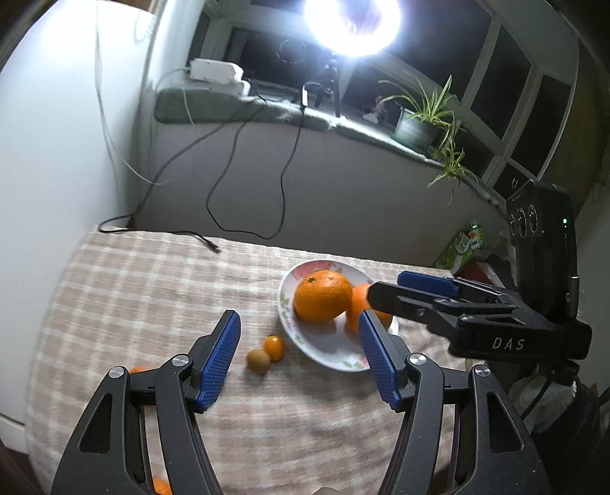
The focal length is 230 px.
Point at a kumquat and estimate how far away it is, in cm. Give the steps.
Position in the image: (275, 347)
Opposite edges: (267, 336), (282, 359)
Size in pixels = √((282 - 267)² + (359 - 336)²) = 27 px
Physical size ≈ 3.1 cm
Distance = focal length × physical size / size in pixels = 230 × 3.1 / 27 = 26.4 cm
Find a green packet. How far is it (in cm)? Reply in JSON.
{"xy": [467, 243], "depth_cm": 80.5}
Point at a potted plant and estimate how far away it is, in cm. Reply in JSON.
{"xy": [415, 129], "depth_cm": 58.3}
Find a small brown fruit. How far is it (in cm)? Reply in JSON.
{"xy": [258, 361], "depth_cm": 23.0}
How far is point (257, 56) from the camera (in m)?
0.898
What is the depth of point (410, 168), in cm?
61.5
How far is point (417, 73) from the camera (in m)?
0.961
